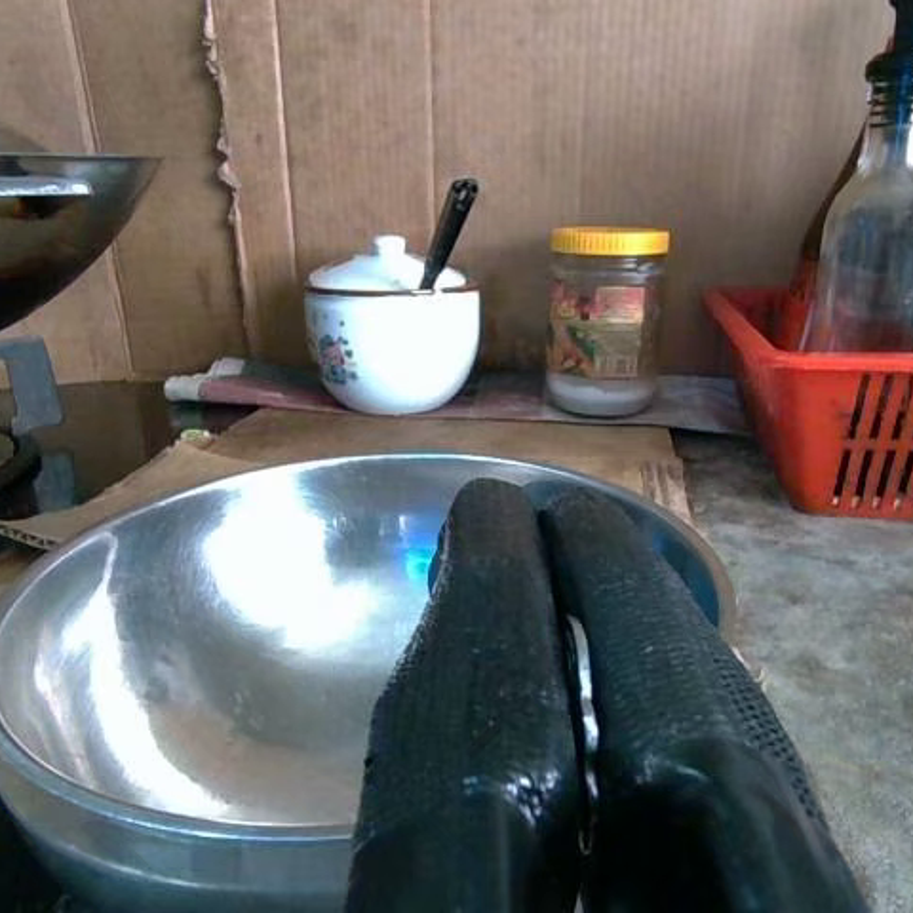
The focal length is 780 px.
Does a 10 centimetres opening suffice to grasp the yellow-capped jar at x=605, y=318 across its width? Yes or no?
Yes.
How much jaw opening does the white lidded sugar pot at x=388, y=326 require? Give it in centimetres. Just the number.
11.0
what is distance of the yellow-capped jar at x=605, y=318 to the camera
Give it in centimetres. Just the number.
47.4
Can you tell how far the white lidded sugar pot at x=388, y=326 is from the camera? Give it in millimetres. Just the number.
474
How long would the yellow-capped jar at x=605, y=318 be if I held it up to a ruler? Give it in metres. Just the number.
0.115
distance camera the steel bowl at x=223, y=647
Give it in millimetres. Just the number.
199
